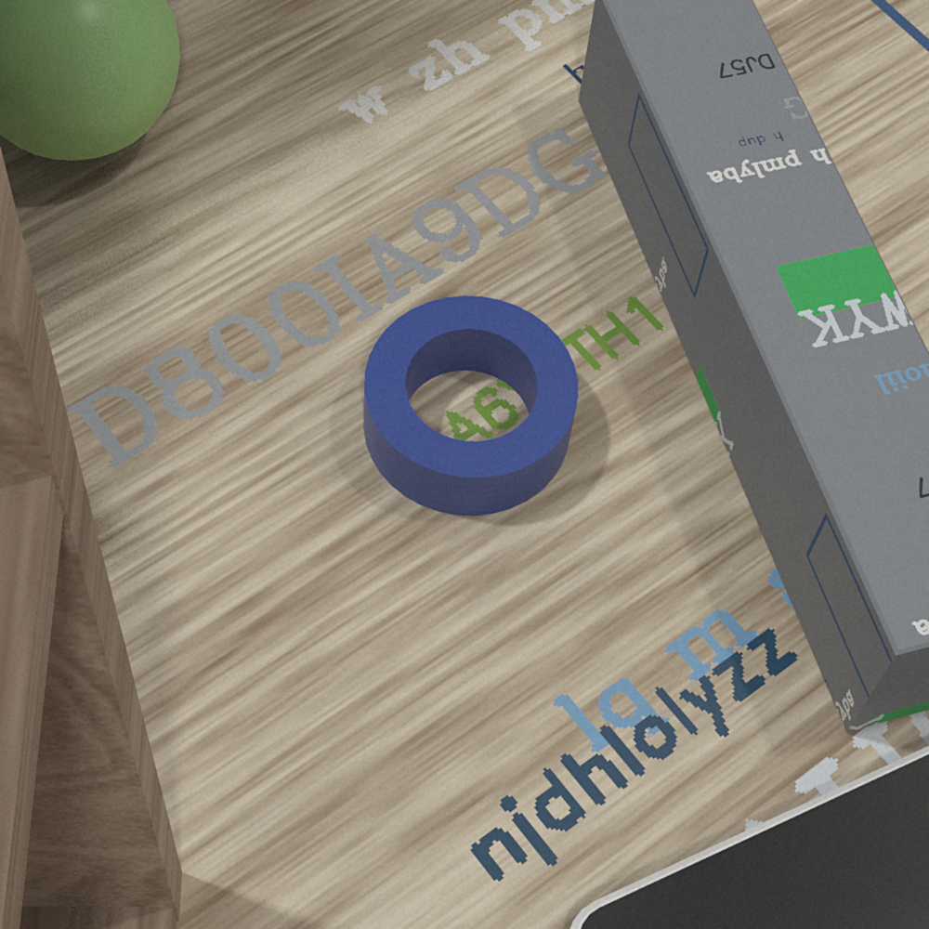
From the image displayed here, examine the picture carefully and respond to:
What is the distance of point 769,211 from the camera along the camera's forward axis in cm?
44.2

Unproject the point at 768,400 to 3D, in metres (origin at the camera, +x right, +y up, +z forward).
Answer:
(0.070, 0.015, 0.424)

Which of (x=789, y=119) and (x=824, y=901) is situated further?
(x=789, y=119)

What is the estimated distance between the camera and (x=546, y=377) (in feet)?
1.464

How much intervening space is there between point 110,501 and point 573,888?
0.144 meters

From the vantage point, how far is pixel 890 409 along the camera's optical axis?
0.416 metres

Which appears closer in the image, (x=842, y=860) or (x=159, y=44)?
(x=842, y=860)

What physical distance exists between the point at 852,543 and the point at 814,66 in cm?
18.4

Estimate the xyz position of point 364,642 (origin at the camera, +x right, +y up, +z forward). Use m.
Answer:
(-0.023, -0.042, 0.430)

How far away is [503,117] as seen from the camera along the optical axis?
0.511 metres

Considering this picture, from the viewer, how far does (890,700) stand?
0.413 meters

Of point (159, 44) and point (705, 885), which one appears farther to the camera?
point (159, 44)

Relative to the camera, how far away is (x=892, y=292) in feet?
1.418

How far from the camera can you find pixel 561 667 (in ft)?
1.408

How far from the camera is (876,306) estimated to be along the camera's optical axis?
0.430 metres

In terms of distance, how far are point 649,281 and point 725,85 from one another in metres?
0.055

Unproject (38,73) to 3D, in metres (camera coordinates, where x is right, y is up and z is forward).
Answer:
(-0.104, 0.096, 0.451)

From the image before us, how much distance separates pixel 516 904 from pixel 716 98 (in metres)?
0.202

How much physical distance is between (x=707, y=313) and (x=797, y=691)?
9.4cm

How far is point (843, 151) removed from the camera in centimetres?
51.1

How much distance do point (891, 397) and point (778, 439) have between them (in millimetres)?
27
